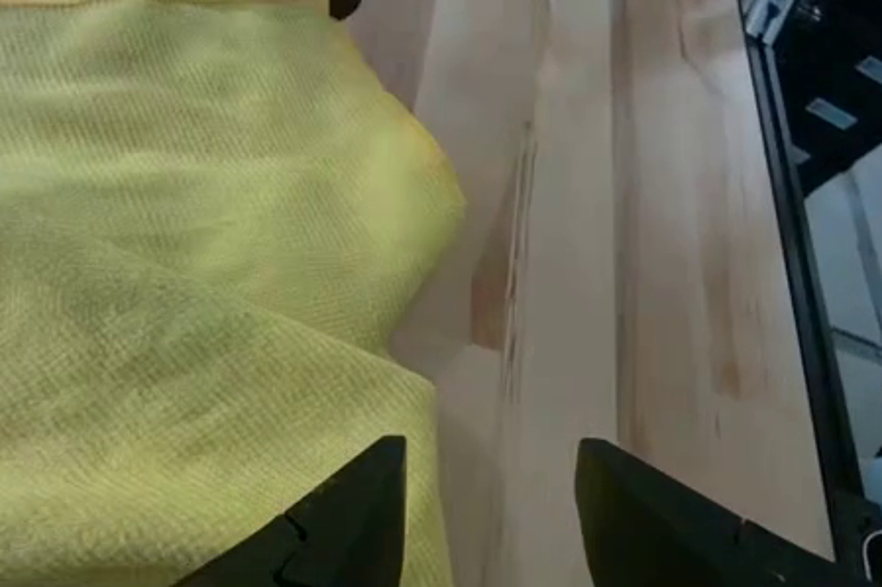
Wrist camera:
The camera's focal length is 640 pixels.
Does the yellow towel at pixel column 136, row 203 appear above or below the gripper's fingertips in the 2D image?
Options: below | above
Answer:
above
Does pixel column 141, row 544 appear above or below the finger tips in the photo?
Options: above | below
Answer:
below
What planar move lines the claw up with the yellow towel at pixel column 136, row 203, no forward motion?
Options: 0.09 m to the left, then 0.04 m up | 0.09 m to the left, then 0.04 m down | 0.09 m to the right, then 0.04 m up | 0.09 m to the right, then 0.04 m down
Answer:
0.09 m to the left, then 0.04 m up
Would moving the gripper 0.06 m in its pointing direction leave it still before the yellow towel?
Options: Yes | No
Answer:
Yes
